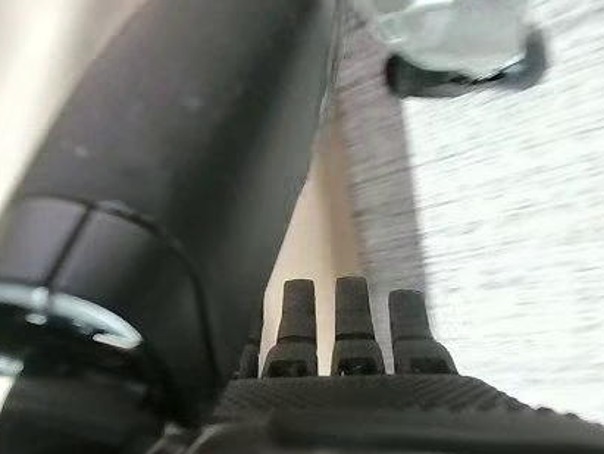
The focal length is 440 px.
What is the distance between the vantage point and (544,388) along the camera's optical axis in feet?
2.327

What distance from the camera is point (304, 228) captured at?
1.829ft

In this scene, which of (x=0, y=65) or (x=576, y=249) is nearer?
(x=0, y=65)

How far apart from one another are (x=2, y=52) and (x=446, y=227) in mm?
630

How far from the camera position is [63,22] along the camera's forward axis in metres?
0.414

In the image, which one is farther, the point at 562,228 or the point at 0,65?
the point at 562,228

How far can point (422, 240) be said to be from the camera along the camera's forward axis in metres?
0.773

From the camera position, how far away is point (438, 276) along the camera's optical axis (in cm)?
76.7

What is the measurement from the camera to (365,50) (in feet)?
2.547

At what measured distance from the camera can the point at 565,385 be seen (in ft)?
2.275

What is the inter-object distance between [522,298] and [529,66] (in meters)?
0.343

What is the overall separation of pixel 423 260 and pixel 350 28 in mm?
410

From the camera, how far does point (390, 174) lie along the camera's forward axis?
785 millimetres

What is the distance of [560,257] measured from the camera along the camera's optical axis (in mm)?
674

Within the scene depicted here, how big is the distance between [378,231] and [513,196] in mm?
223

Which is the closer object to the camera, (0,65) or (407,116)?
(0,65)

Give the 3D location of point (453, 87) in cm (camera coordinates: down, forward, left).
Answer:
(-20.5, 68.8, -22.3)

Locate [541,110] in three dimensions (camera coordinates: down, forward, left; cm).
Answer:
(-16.4, 66.4, -34.1)

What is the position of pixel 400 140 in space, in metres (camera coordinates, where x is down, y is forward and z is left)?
(-0.145, 0.768, -0.164)

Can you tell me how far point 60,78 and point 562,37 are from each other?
62.6 centimetres

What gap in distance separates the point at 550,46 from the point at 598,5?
0.068 metres
